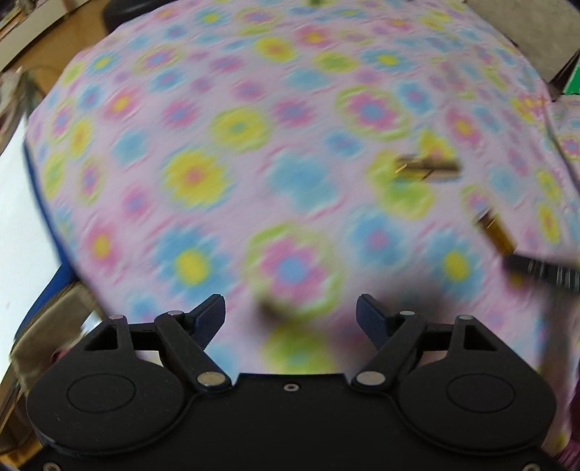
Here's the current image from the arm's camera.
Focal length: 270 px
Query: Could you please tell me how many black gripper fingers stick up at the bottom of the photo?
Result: Two fingers
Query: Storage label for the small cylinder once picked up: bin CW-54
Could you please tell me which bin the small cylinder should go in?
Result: It should go in bin CW-54.
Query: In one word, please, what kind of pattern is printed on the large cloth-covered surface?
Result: Floral
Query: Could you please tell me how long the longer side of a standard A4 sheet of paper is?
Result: 29.7 centimetres
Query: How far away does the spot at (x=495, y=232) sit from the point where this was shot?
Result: roughly 231 mm
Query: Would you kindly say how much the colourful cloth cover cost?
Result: Can't tell from the photo
